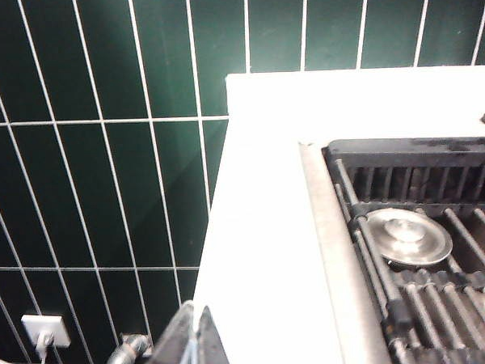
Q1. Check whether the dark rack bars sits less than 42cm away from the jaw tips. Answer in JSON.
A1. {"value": true}

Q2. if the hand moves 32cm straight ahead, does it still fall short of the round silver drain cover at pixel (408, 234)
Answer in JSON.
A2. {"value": false}

